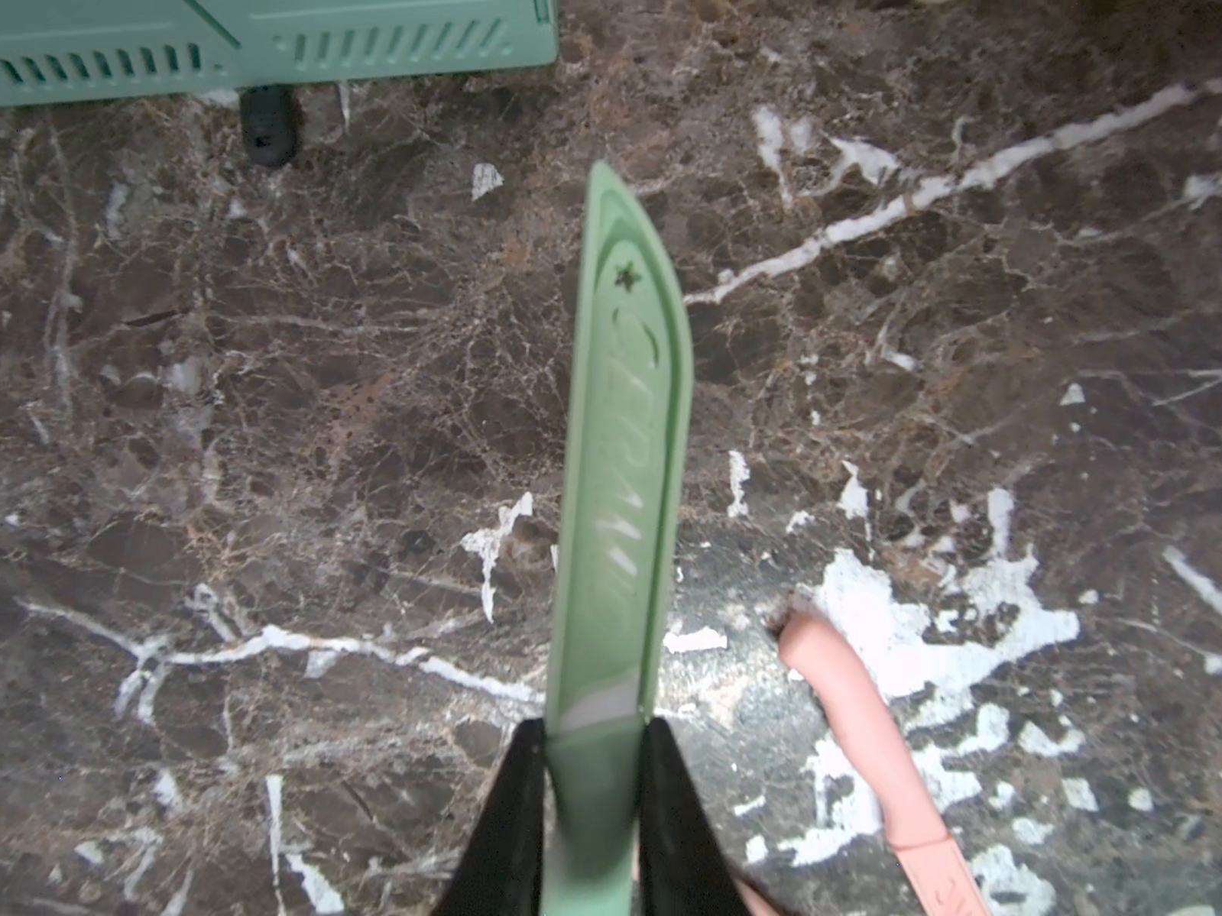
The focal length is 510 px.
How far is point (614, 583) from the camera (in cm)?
8.0
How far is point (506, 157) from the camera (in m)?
0.15
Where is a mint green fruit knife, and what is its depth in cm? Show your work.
Pixel: (627, 249)
Endpoints: (560, 538), (674, 546)
Apparent size = √((674 - 560)² + (546 - 538)²) = 114 px
Real size ≈ 1.8 cm
Distance from the camera = focal length × real size / apparent size = 510 × 1.8 / 114 = 8.1 cm
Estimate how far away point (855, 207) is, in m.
0.15
